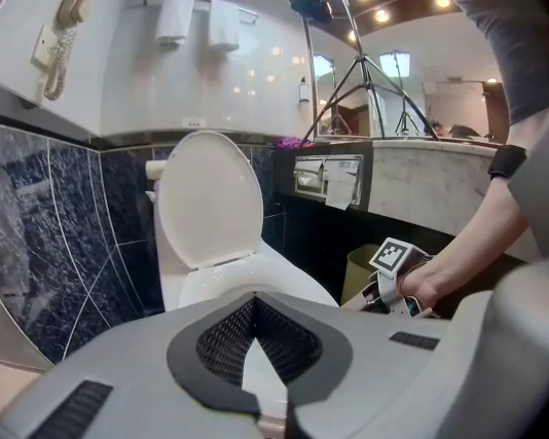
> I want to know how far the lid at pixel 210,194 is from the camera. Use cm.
around 47.5 cm
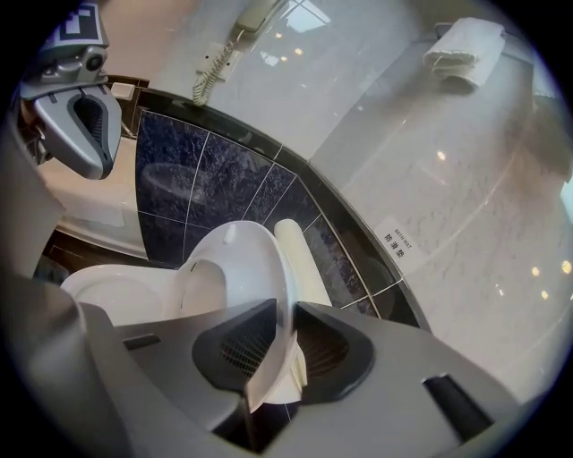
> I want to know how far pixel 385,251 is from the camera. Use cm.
around 21.0 cm
